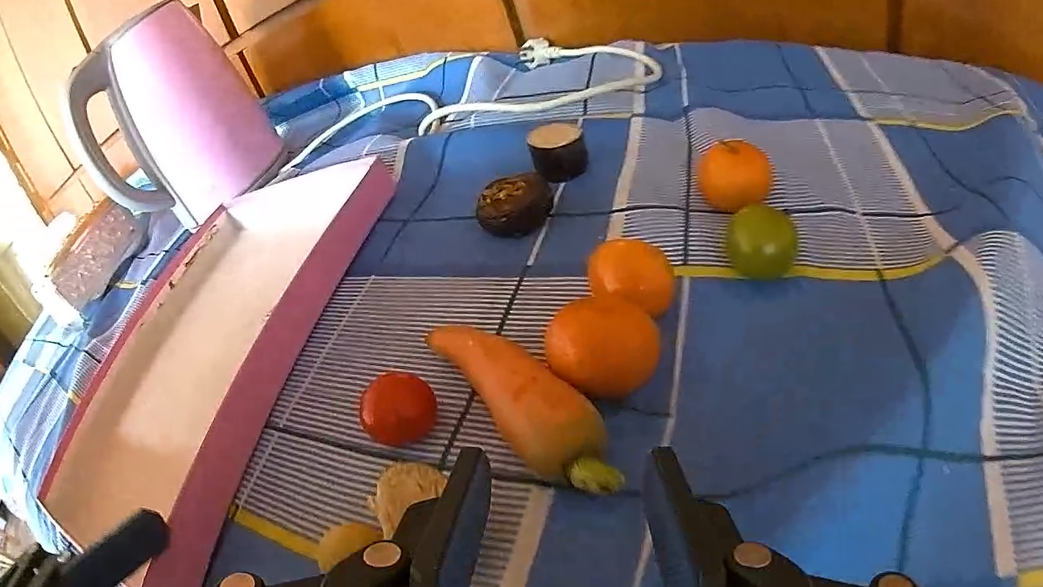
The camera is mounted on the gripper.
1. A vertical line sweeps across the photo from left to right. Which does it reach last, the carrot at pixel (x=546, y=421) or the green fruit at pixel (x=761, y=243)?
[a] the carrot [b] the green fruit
b
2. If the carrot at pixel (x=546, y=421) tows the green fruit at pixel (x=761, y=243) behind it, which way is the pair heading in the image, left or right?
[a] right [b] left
b
